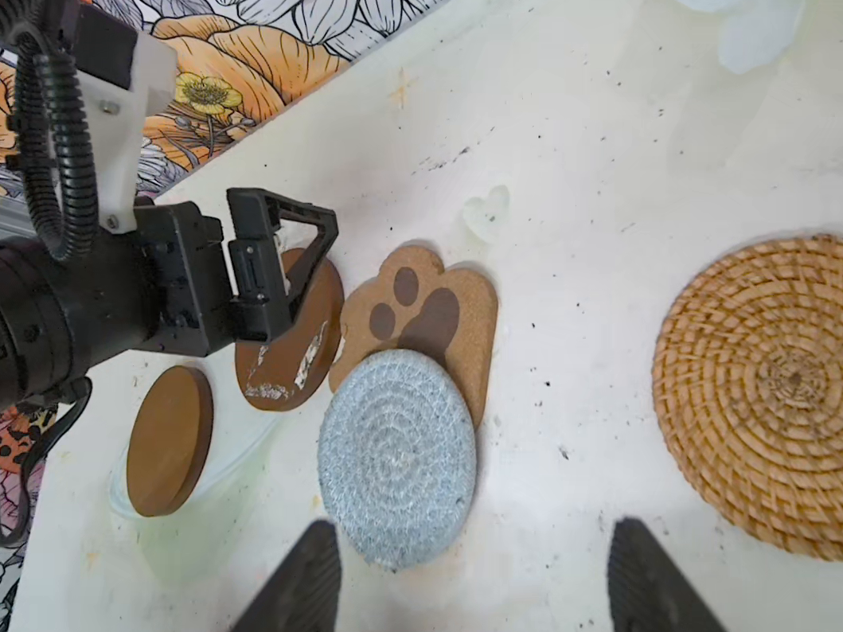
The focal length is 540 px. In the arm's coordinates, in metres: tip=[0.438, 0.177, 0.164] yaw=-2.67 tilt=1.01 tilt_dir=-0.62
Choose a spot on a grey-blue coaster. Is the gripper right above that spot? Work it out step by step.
Grey-blue coaster: at (395, 439)
Going straight down, the gripper lands at: (701, 507)
Offset right in the image ≈ -0.150 m
Offset up in the image ≈ 0.029 m
Image right, in the arm's axes = (cos(yaw), sin(yaw)) = (cos(-2.67), sin(-2.67)) = (-0.891, -0.454)
Image up, in the arm's axes = (-sin(yaw), cos(yaw)) = (0.454, -0.891)
Move = offset right × image right + offset up × image up = -0.150 × (-0.891, -0.454) + 0.029 × (0.454, -0.891) = (0.147, 0.042) m
Goal = tip + move = (0.438, 0.177) + (0.147, 0.042) = (0.585, 0.219) m
Distance to move = √(0.147² + 0.042²) = 0.153 m
Lined up (within 0.02 m)? 0.153 ≥ 0.02, so no
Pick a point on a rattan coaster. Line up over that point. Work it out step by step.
Rattan coaster: at (825, 396)
Going straight down, the gripper lands at: (701, 507)
Offset right in the image ≈ 0.050 m
Offset up in the image ≈ 0.035 m
Image right, in the arm's axes = (cos(yaw), sin(yaw)) = (cos(-2.67), sin(-2.67)) = (-0.891, -0.454)
Image up, in the arm's axes = (-sin(yaw), cos(yaw)) = (0.454, -0.891)
Move = offset right × image right + offset up × image up = 0.050 × (-0.891, -0.454) + 0.035 × (0.454, -0.891) = (-0.029, -0.054) m
Goal = tip + move = (0.438, 0.177) + (-0.029, -0.054) = (0.409, 0.123) m
Distance to move = √((-0.029)² + (-0.054)²) = 0.061 m
Already lined up (within 0.02 m)? 0.061 ≥ 0.02, so no
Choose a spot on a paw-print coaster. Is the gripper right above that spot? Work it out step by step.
Paw-print coaster: at (427, 310)
Going straight down, the gripper lands at: (701, 507)
Offset right in the image ≈ -0.136 m
Offset up in the image ≈ 0.096 m
Image right, in the arm's axes = (cos(yaw), sin(yaw)) = (cos(-2.67), sin(-2.67)) = (-0.891, -0.454)
Image up, in the arm's axes = (-sin(yaw), cos(yaw)) = (0.454, -0.891)
Move = offset right × image right + offset up × image up = -0.136 × (-0.891, -0.454) + 0.096 × (0.454, -0.891) = (0.165, -0.024) m
Goal = tip + move = (0.438, 0.177) + (0.165, -0.024) = (0.603, 0.153) m
Distance to move = √(0.165² + (-0.024)²) = 0.167 m
Lined up (within 0.02 m)? 0.167 ≥ 0.02, so no
